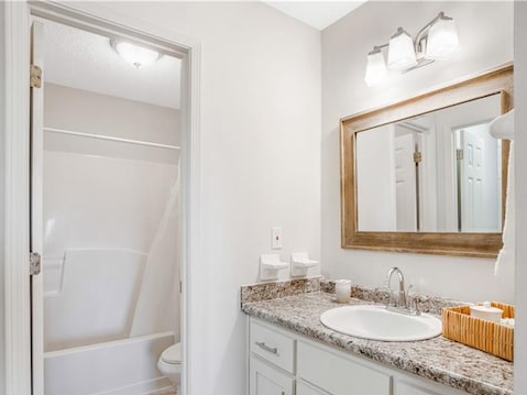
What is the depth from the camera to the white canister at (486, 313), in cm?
106.8
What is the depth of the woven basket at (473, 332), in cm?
103.4
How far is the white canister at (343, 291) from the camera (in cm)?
166.5
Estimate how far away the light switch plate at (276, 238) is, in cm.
179.5
